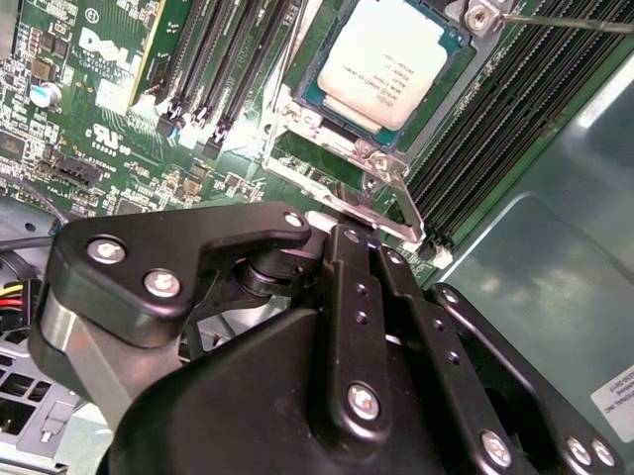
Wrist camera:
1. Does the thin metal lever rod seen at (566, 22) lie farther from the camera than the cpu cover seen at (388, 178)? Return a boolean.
False
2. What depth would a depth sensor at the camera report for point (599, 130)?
169 mm
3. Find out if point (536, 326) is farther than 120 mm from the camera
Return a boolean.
True
